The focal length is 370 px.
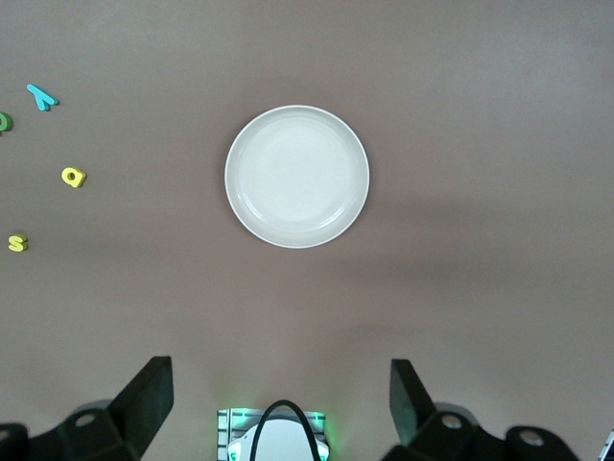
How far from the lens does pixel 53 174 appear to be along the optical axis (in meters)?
0.52

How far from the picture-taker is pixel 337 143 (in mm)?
510

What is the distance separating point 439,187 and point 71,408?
2.396 feet

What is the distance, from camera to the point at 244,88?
0.49 metres

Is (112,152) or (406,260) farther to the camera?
(406,260)

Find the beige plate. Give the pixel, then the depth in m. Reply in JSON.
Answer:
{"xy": [298, 176], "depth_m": 0.527}

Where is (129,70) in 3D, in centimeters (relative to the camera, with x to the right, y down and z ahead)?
(-23.2, -20.9, 47.7)

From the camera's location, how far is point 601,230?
0.58 meters

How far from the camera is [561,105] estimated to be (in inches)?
20.23

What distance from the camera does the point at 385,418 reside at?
689 mm

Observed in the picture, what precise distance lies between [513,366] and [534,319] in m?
0.10

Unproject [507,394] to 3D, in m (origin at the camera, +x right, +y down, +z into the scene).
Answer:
(0.367, 0.300, 0.680)

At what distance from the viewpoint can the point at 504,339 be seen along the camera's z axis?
64.0 centimetres

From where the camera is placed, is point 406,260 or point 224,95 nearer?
point 224,95

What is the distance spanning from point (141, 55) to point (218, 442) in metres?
0.66

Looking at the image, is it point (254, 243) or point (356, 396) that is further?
point (356, 396)

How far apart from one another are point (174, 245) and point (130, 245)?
6.5 cm

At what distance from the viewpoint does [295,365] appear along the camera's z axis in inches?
25.24
